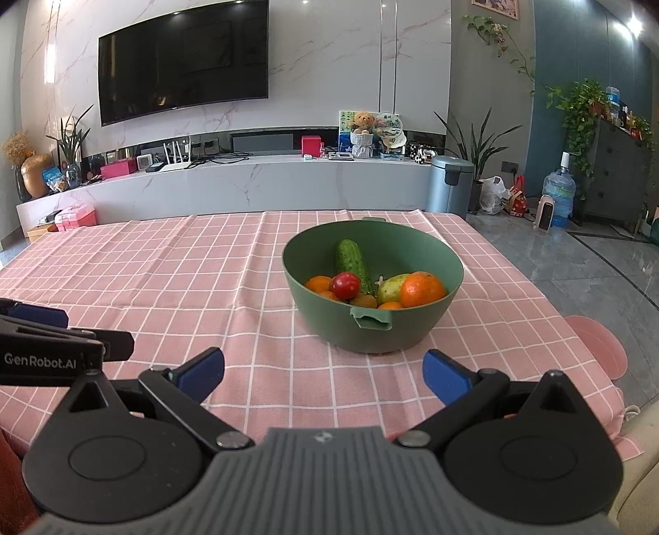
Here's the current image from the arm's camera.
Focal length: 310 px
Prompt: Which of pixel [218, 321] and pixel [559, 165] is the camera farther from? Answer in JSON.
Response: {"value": "pixel [559, 165]"}

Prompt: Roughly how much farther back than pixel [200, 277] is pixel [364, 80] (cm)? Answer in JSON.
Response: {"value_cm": 118}

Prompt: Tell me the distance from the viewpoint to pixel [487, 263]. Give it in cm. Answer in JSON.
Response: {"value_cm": 47}

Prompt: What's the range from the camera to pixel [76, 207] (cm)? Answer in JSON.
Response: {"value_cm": 151}

